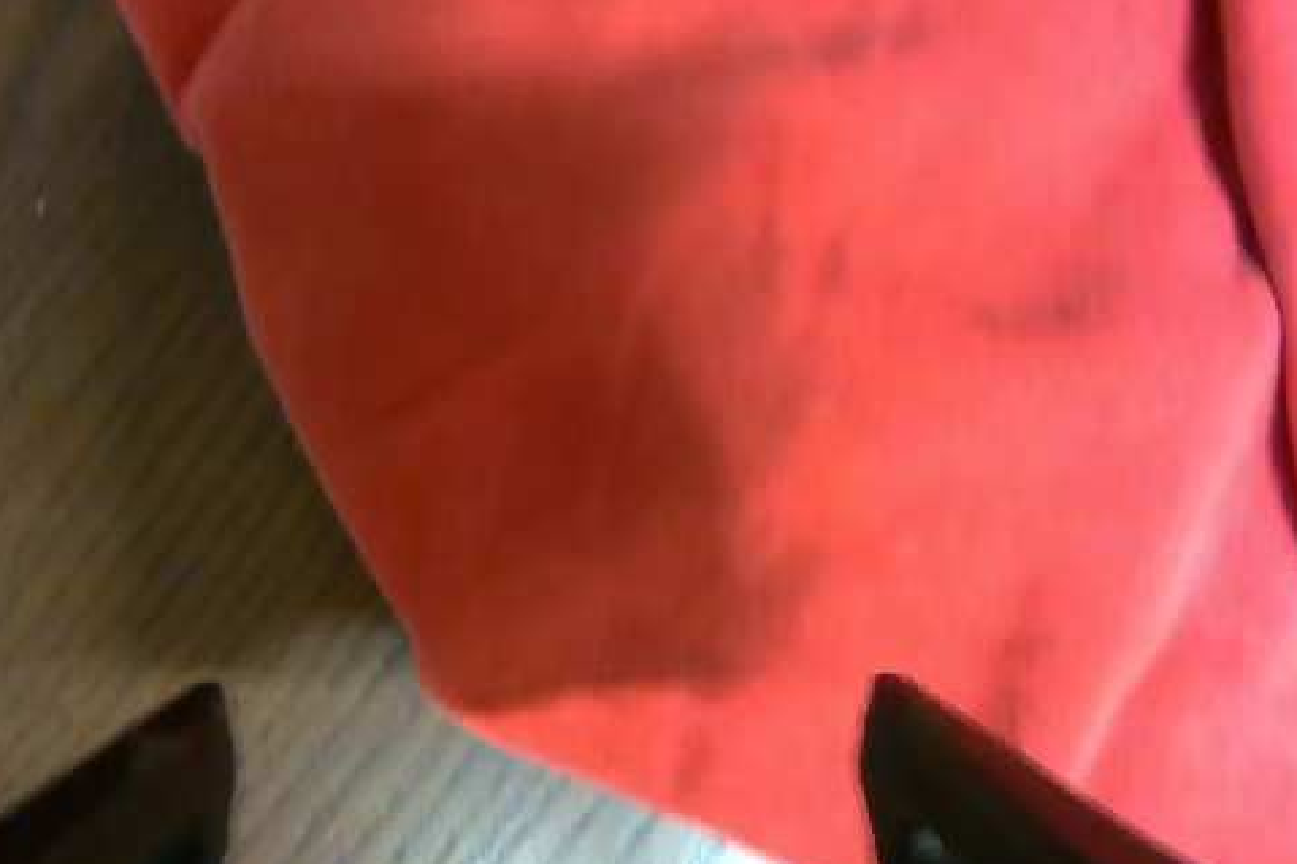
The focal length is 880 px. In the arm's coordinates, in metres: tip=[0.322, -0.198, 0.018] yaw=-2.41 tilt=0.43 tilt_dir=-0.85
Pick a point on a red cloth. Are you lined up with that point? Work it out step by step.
Red cloth: at (829, 280)
Going straight down, the gripper lands at: (540, 678)
Offset right in the image ≈ 0.041 m
Offset up in the image ≈ 0.056 m
Image right, in the arm's axes = (cos(yaw), sin(yaw)) = (cos(-2.41), sin(-2.41)) = (-0.744, -0.668)
Image up, in the arm's axes = (-sin(yaw), cos(yaw)) = (0.668, -0.744)
Move = offset right × image right + offset up × image up = 0.041 × (-0.744, -0.668) + 0.056 × (0.668, -0.744) = (0.007, -0.069) m
Goal = tip + move = (0.322, -0.198) + (0.007, -0.069) = (0.329, -0.267) m
Length of the move = √(0.007² + (-0.069)²) = 0.069 m
Lined up (within 0.02 m)? 0.069 ≥ 0.02, so no
